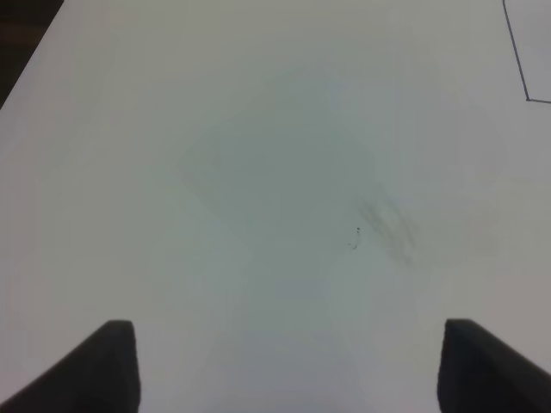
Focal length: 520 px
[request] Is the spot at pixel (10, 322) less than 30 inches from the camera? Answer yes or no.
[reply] Yes
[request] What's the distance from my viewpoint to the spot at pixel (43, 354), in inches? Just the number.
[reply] 13.4
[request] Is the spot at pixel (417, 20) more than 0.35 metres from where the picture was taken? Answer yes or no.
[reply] Yes
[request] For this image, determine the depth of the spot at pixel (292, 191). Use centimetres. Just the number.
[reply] 42.0
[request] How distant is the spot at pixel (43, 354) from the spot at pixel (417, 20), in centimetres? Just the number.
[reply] 45.8
